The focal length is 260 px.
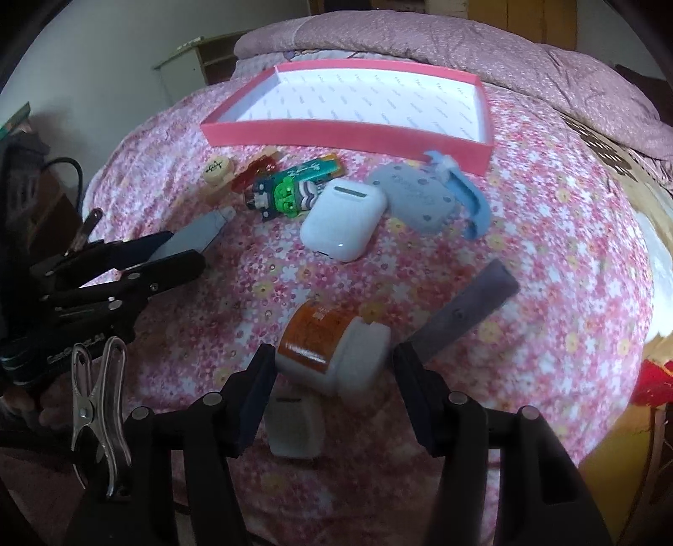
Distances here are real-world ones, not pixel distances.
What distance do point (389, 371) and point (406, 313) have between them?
3.3cm

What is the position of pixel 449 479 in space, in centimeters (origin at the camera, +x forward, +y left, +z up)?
(4.3, -2.6, -4.6)

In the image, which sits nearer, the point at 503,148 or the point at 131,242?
the point at 131,242

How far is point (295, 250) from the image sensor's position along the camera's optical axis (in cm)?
16.6

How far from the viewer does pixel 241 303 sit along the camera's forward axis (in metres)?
0.155

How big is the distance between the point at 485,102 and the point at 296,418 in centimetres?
30.1

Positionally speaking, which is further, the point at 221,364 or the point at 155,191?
the point at 155,191

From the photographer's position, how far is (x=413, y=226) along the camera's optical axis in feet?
0.518

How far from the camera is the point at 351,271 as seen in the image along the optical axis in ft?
0.504

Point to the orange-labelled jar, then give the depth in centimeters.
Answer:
(332, 348), 9.8 centimeters

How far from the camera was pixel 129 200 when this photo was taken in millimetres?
231

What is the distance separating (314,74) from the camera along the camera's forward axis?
0.868 ft

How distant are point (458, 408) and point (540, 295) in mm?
112

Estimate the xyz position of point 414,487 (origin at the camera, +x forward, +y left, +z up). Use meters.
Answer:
(0.093, -0.038, -0.101)

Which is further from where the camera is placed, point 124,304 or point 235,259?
point 235,259

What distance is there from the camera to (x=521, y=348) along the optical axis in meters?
0.117

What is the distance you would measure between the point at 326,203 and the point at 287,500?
171mm

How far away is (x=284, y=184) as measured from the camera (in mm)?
168
